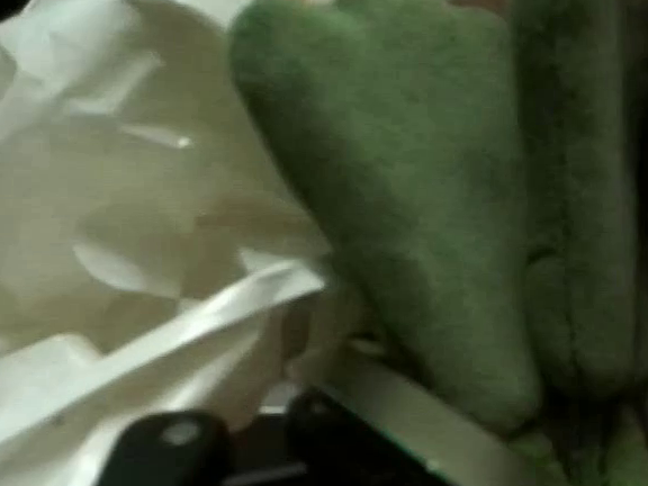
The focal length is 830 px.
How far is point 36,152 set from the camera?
0.148 metres

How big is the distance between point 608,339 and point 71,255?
0.094 metres

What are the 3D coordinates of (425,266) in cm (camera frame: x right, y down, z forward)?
(1.4, 0.3, 11.6)

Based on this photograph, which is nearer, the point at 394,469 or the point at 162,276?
the point at 394,469

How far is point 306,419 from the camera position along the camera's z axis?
0.366 feet

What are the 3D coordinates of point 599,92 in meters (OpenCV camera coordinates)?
(0.039, -0.022, 0.114)

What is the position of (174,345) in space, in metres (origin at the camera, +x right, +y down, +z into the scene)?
(-0.023, 0.016, 0.137)

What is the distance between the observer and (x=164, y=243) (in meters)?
0.152

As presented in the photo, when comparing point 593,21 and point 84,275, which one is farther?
point 84,275

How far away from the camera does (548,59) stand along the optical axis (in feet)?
0.374

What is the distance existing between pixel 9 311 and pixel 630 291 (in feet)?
0.359

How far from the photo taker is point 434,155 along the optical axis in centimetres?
11.9

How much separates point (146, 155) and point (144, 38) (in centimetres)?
2.0

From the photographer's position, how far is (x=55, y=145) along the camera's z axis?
147 mm

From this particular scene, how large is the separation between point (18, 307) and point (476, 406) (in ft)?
0.289

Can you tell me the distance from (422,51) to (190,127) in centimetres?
4.3

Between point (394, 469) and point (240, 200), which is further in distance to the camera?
point (240, 200)

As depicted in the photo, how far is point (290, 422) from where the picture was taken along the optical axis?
0.371 ft

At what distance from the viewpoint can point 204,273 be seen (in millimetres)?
153

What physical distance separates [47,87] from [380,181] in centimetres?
6.1

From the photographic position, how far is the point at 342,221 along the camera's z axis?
0.118m
